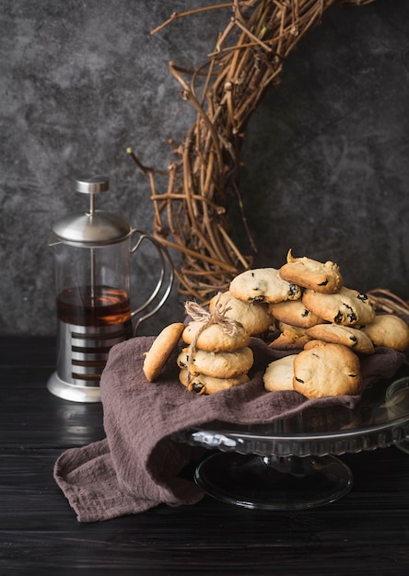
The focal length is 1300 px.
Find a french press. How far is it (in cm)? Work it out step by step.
Location: (97, 292)
Edge pixels: (82, 400), (108, 179)
Size in the image = sqrt((108 - 82)^2 + (400 - 179)^2) = 223 px
True size ≈ 21.7 cm
Depth = focal length * true size / size in the image = 1300 * 21.7 / 223 = 126.5 cm
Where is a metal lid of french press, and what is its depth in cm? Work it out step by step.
Location: (91, 219)
Edge pixels: (87, 246), (98, 176)
Size in the image = sqrt((98 - 87)^2 + (246 - 176)^2) = 71 px
True size ≈ 6.8 cm
Depth = focal length * true size / size in the image = 1300 * 6.8 / 71 = 124.5 cm
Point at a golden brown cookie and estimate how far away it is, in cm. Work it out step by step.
Location: (216, 362)
Edge pixels: (176, 361), (251, 362)
Size in the image = sqrt((251 - 176)^2 + (362 - 361)^2) = 75 px
True size ≈ 6.1 cm
Depth = focal length * true size / size in the image = 1300 * 6.1 / 75 = 105.7 cm
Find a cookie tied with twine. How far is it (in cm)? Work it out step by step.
Location: (212, 334)
Edge pixels: (185, 385), (227, 305)
Size in the image = sqrt((227 - 185)^2 + (385 - 305)^2) = 90 px
True size ≈ 7.3 cm
Depth = focal length * true size / size in the image = 1300 * 7.3 / 90 = 105.4 cm
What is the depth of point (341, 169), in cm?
139.2
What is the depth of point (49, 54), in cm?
136.8
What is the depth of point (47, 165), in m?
1.406
